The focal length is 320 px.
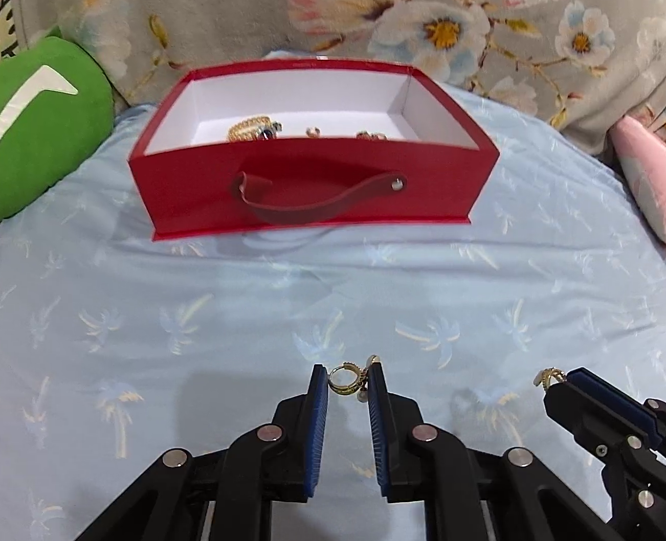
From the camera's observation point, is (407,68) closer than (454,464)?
No

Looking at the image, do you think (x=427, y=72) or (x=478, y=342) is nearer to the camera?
(x=478, y=342)

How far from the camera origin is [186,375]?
18.7 centimetres

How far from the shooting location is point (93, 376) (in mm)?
174

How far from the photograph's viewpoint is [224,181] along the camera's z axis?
23.9cm

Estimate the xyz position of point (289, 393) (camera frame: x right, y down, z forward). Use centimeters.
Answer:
(-2.8, 7.7, 18.6)

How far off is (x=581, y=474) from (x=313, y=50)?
2.123 feet

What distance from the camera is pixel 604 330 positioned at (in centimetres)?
23.3

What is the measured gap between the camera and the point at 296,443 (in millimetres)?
76

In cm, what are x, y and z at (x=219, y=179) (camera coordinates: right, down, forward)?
(-9.2, -7.4, 23.5)

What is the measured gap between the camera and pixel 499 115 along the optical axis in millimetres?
468

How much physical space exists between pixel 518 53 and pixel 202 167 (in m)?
0.598

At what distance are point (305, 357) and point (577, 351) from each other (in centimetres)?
24.2

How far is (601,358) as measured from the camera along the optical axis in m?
0.212

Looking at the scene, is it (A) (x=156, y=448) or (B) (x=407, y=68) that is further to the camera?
(B) (x=407, y=68)

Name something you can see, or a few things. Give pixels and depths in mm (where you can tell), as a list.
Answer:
- gold hoop earring (344,380)
- green cushion (24,133)
- gold bracelet (250,127)
- blue palm-print bedsheet (152,317): 212 mm
- pink pillow (664,200)
- floral blanket (449,16)

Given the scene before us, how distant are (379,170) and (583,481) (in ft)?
1.004

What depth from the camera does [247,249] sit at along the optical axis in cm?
26.5
